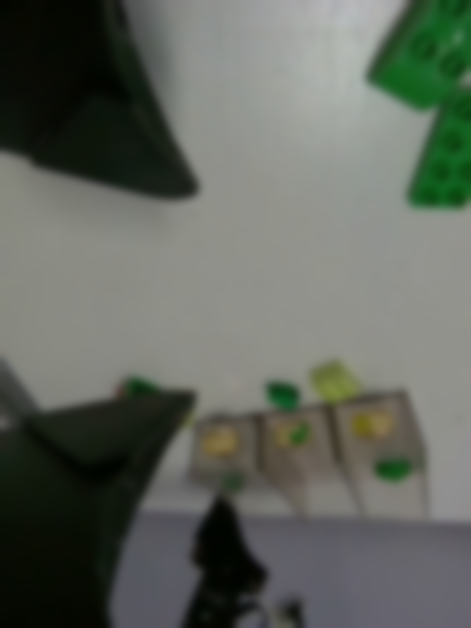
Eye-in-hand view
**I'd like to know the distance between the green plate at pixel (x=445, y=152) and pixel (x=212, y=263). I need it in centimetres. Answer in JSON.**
{"value_cm": 15.7}

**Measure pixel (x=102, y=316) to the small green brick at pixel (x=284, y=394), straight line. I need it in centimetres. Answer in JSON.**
{"value_cm": 18.8}

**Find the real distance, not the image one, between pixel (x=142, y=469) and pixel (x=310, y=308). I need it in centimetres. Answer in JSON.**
{"value_cm": 23.7}

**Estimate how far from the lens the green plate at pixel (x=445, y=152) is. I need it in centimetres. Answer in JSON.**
{"value_cm": 20.3}

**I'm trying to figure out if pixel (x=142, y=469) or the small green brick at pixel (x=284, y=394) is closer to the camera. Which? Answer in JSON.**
{"value": "pixel (x=142, y=469)"}

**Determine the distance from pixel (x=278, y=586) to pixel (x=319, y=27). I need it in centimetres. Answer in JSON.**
{"value_cm": 81.9}

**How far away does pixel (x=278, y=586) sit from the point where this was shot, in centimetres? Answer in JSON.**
{"value_cm": 69.0}

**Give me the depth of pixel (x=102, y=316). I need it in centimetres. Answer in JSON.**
{"value_cm": 32.7}

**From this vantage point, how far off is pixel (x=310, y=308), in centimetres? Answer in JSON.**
{"value_cm": 30.8}

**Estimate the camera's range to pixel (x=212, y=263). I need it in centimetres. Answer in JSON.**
{"value_cm": 27.9}

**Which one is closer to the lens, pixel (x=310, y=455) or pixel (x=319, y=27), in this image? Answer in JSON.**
{"value": "pixel (x=319, y=27)"}

